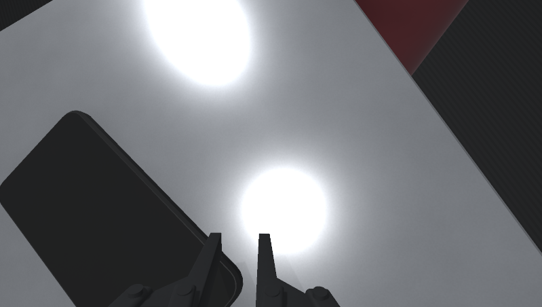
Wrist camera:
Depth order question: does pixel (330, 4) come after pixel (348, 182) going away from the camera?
yes
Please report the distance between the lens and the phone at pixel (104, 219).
In this image, the depth of the phone at pixel (104, 219) is roughly 14.2 centimeters.
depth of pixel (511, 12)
The z-distance from the camera to pixel (511, 12) is 98.8 centimeters.
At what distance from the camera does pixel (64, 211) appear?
The range from the camera to pixel (64, 211) is 14.7 centimeters.
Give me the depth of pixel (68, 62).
From the viewpoint of this photo, pixel (68, 62) is 17.6 centimeters away.
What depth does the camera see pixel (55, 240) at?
Pixel (55, 240) has a depth from the camera of 14.4 centimeters.
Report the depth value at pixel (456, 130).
The picture puts pixel (456, 130) at a depth of 94.1 centimeters.
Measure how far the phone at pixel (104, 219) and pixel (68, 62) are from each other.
Between the phone at pixel (104, 219) and pixel (68, 62), the distance is 11.1 centimeters.
